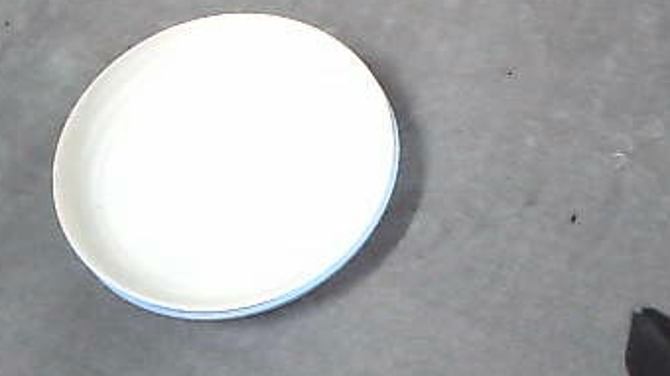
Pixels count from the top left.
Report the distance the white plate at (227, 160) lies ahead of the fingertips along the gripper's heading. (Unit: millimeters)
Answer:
I'd say 391 mm.
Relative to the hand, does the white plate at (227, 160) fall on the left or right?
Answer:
Should be left.
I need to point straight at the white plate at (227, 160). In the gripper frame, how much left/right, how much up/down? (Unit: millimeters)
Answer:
You'd move 45 mm left and 142 mm down.
